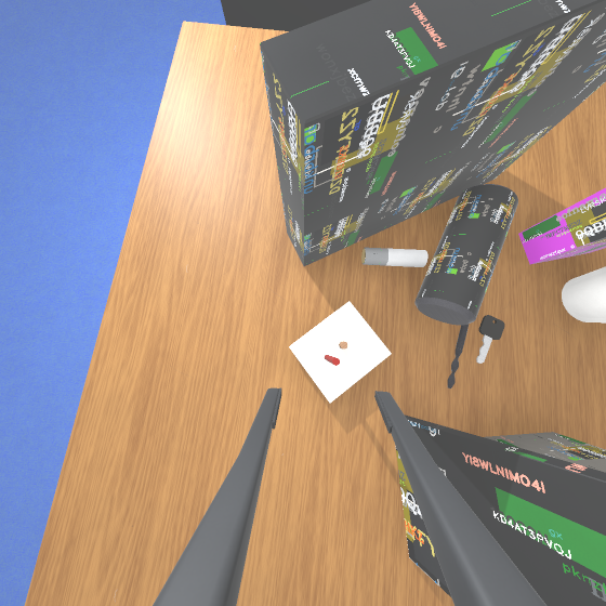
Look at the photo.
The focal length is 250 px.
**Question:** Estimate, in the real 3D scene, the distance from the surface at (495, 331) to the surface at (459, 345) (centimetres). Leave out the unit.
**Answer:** 4.3

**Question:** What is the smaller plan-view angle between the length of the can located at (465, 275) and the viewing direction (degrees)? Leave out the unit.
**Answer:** 27

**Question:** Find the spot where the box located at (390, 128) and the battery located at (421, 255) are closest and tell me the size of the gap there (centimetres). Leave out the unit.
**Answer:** 1.1

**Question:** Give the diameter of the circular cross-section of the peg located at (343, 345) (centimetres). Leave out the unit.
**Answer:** 0.7

